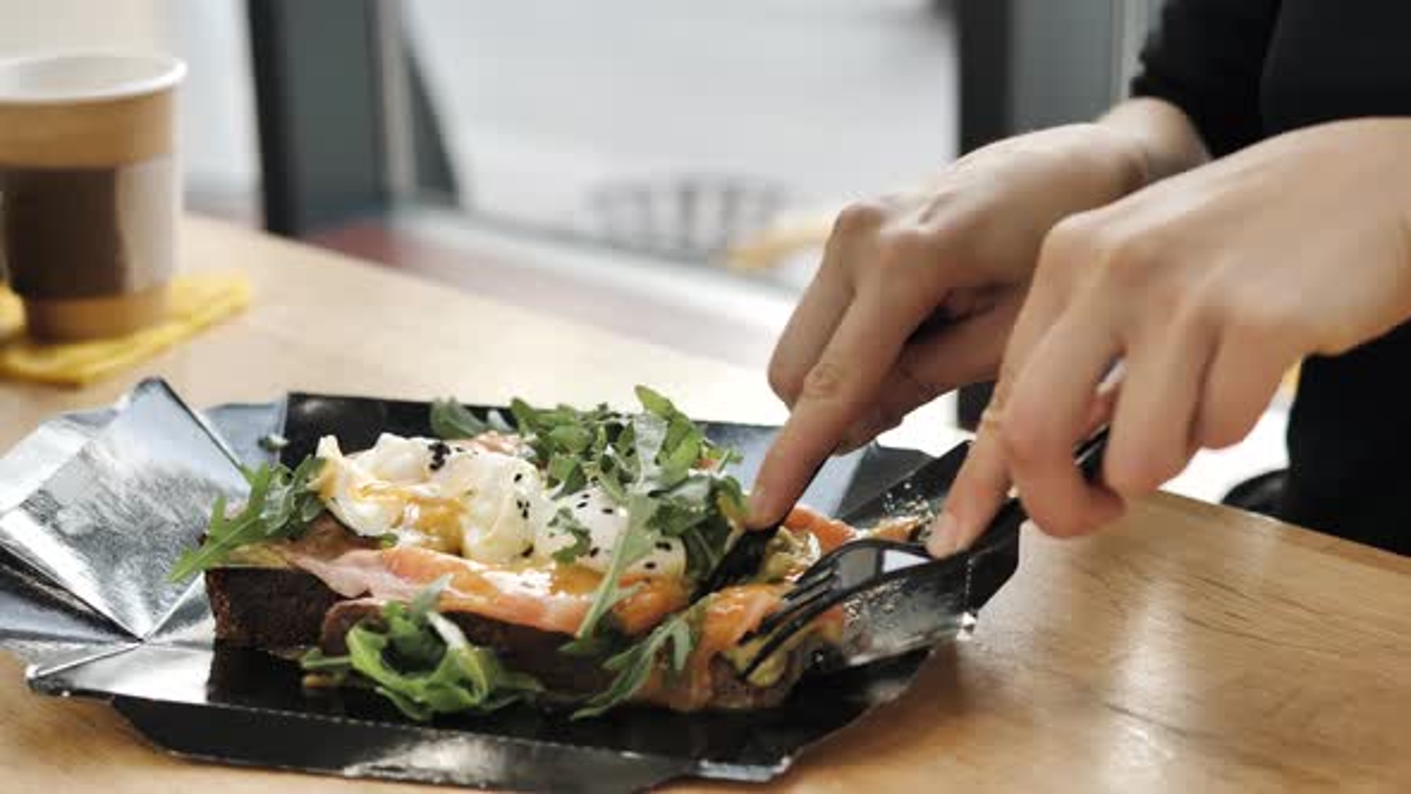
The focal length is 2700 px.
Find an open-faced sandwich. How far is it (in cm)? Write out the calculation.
Pixel: (510, 567)
Edges: (180, 560), (905, 532)
Apparent span = sqrt((905 - 180)^2 + (560 - 532)^2) = 726 px
Actual span: about 18.5 cm
Depth = focal length * actual span / apparent span = 2700 * 18.5 / 726 = 68.8 cm
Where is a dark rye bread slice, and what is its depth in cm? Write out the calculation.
Pixel: (331, 620)
Edges: (206, 587), (785, 692)
Apparent span = sqrt((785 - 206)^2 + (692 - 587)^2) = 588 px
Actual span: about 15.2 cm
Depth = focal length * actual span / apparent span = 2700 * 15.2 / 588 = 69.8 cm
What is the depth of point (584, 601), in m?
0.670
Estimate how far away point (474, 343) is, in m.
0.940
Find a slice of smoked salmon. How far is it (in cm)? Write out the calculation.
Pixel: (491, 589)
Edges: (290, 560), (677, 608)
Apparent span = sqrt((677 - 290)^2 + (608 - 560)^2) = 390 px
Actual span: about 9.8 cm
Depth = focal length * actual span / apparent span = 2700 * 9.8 / 390 = 67.8 cm
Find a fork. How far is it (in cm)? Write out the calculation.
Pixel: (890, 567)
Edges: (747, 639), (1106, 448)
Apparent span = sqrt((1106 - 747)^2 + (639 - 448)^2) = 407 px
Actual span: about 10.0 cm
Depth = focal length * actual span / apparent span = 2700 * 10.0 / 407 = 66.3 cm
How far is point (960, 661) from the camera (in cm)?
68.6
